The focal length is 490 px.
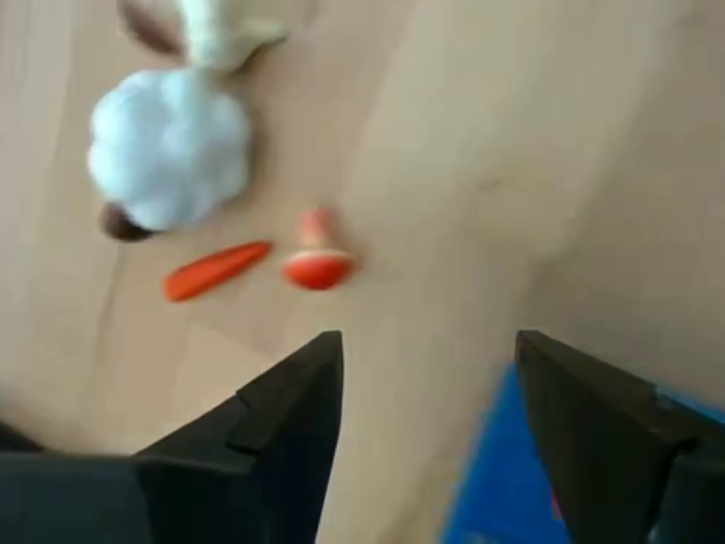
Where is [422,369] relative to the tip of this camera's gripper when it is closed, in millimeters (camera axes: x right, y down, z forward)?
(11, 23, 106)

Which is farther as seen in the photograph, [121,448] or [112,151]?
[121,448]

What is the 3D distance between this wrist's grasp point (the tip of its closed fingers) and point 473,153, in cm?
11.3

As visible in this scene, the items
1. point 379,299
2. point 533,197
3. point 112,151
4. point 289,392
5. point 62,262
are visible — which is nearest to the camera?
point 289,392

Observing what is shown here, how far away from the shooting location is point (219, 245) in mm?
229

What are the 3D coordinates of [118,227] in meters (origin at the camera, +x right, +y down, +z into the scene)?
(-0.103, -0.019, 0.211)

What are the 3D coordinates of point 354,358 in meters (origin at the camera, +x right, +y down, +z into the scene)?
(-0.004, 0.039, 0.222)

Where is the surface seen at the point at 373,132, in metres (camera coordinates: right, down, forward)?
(0.005, -0.058, 0.203)

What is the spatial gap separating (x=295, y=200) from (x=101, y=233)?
0.102 m

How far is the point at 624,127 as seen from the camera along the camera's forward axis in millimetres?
179

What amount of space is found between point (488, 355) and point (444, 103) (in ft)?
0.347

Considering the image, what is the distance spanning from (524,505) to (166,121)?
21.3 centimetres

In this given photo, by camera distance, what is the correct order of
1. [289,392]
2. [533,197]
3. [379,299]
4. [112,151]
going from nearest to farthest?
[289,392], [112,151], [533,197], [379,299]

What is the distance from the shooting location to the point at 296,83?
207 millimetres

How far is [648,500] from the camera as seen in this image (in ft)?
0.199

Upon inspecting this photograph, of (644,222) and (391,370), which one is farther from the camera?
(391,370)

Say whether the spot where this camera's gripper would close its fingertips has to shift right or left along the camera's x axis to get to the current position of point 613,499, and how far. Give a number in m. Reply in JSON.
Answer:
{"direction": "right", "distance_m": 0.021}

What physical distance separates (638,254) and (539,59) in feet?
0.276

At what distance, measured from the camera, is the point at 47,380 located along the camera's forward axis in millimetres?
267

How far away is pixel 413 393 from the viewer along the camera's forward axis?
21.7 cm

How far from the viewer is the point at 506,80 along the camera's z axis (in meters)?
0.187

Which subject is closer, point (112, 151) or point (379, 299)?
point (112, 151)

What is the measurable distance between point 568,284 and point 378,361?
8.7 centimetres

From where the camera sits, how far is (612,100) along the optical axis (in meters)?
0.179

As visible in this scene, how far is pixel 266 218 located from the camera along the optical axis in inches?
8.69

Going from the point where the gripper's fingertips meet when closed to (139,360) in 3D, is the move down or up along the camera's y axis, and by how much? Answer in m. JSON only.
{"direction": "down", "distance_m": 0.024}
